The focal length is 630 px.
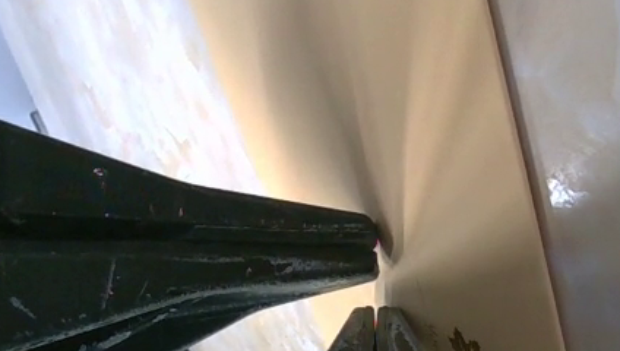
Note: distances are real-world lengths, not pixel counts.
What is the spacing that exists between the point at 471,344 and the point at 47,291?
74mm

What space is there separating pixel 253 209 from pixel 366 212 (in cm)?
3.0

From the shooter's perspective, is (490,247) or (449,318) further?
(449,318)

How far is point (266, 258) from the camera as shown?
0.115 m

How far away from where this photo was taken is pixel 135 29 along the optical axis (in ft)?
0.790

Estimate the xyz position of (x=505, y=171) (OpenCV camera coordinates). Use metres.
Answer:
(0.029, -0.001, 0.090)

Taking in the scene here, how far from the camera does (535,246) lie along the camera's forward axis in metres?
0.092

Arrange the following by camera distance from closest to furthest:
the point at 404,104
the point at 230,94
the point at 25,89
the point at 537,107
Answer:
the point at 537,107, the point at 404,104, the point at 230,94, the point at 25,89

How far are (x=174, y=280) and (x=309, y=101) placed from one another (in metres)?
0.052

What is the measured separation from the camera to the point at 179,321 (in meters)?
0.139

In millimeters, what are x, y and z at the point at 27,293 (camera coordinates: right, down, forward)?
(-40, 17, 95)

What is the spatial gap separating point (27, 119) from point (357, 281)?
752 mm

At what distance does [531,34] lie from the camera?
0.078 meters

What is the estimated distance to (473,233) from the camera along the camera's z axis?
0.339ft

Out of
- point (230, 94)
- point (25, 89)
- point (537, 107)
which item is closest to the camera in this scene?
point (537, 107)

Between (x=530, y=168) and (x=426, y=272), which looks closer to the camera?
(x=530, y=168)

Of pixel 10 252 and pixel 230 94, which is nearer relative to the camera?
pixel 10 252

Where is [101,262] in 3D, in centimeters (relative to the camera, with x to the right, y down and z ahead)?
(-3.1, 1.4, 10.1)

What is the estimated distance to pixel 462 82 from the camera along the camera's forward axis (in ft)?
0.296

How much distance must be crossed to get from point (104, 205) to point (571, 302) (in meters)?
0.074

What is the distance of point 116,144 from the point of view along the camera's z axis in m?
0.388

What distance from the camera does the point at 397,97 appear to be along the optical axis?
108mm

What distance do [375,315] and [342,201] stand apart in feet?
0.089
